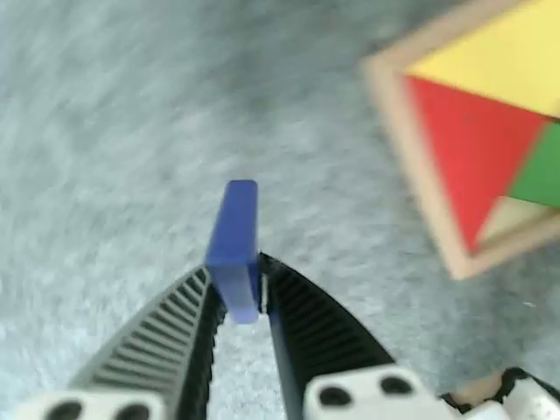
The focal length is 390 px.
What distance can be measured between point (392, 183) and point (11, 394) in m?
0.245

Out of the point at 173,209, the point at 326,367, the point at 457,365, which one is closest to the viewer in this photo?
the point at 326,367

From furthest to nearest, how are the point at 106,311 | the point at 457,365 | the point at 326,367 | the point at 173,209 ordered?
the point at 457,365 → the point at 106,311 → the point at 173,209 → the point at 326,367

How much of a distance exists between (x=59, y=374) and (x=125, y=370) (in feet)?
0.589

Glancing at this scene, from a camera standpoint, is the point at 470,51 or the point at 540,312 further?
the point at 540,312

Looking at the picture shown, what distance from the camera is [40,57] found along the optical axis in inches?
6.04

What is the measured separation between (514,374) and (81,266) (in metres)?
0.259

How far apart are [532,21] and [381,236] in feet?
0.352

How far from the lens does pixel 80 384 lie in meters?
0.078

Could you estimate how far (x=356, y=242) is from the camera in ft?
0.647

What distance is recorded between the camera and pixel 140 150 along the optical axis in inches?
6.72

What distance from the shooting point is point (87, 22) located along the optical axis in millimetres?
149

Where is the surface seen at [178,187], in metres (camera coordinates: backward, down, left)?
(-0.180, -0.011, 0.046)

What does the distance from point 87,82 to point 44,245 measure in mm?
82

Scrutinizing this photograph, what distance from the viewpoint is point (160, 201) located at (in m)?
0.182

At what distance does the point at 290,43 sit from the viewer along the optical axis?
0.156m

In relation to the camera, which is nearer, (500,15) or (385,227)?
(500,15)

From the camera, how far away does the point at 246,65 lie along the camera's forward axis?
158 mm

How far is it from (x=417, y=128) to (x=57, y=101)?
148 millimetres

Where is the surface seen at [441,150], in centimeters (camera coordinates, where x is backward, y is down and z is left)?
(-17.0, -2.6, -7.0)

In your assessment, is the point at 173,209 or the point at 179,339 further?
the point at 173,209

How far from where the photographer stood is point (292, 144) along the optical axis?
0.174m

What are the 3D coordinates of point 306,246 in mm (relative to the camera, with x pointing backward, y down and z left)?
(-197, 17, -14)
